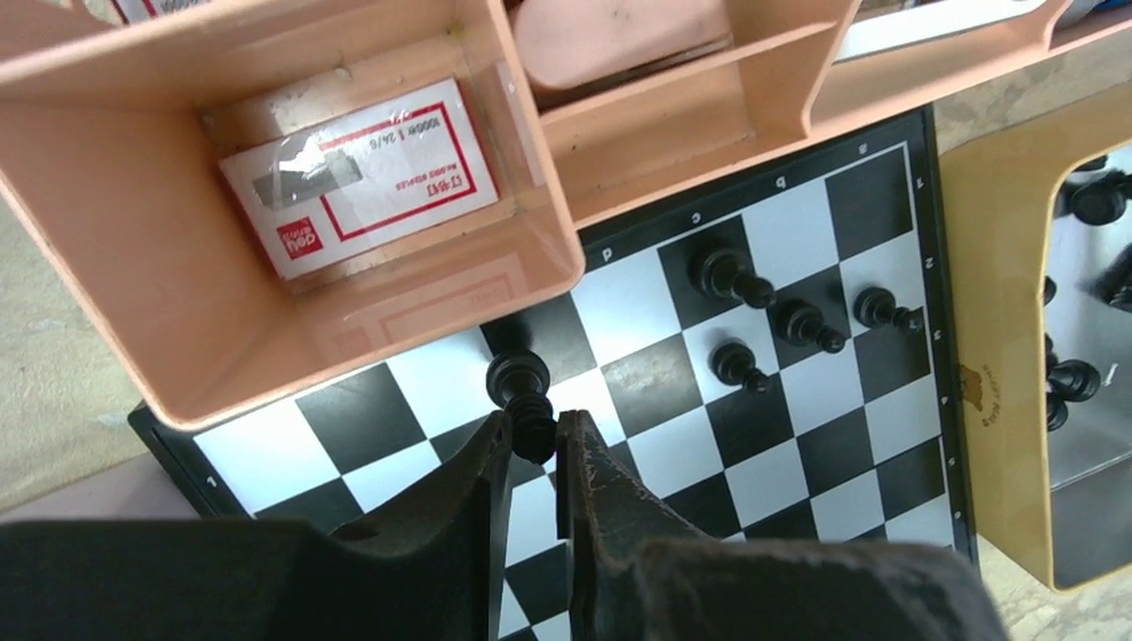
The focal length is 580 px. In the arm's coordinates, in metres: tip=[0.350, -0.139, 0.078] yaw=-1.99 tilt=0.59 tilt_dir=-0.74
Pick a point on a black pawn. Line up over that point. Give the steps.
Black pawn: pixel (879, 313)
Where the gripper would land: (544, 423)
Offset right in the picture ~ 0.129 m
Offset up in the picture ~ 0.014 m
Picture right, in the arm's axes = (cos(yaw), sin(yaw)) = (cos(-1.99), sin(-1.99)) = (-0.407, -0.913)
Picture up, in the arm's axes = (-sin(yaw), cos(yaw)) = (0.913, -0.407)
Move = offset right * picture right + offset up * picture up = 0.129 * (-0.407, -0.913) + 0.014 * (0.913, -0.407) = (-0.040, -0.123) m
Target = tip + move = (0.350, -0.139) + (-0.040, -0.123) = (0.310, -0.262) m
Distance to move = sqrt((-0.040)**2 + (-0.123)**2) = 0.129 m
Lined up before moving (within 0.02 m)? 0.129 >= 0.02, so no
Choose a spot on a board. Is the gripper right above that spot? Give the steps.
Board: pixel (818, 460)
Where the gripper would land: (544, 423)
Offset right in the picture ~ 0.120 m
Offset up in the picture ~ -0.051 m
Picture right, in the arm's axes = (cos(yaw), sin(yaw)) = (cos(-1.99), sin(-1.99)) = (-0.407, -0.913)
Picture up, in the arm's axes = (-sin(yaw), cos(yaw)) = (0.913, -0.407)
Move = offset right * picture right + offset up * picture up = 0.120 * (-0.407, -0.913) + (-0.051) * (0.913, -0.407) = (-0.095, -0.089) m
Target = tip + move = (0.350, -0.139) + (-0.095, -0.089) = (0.255, -0.228) m
Distance to move = sqrt((-0.095)**2 + (-0.089)**2) = 0.130 m
Lined up (within 0.02 m)? 0.130 >= 0.02, so no
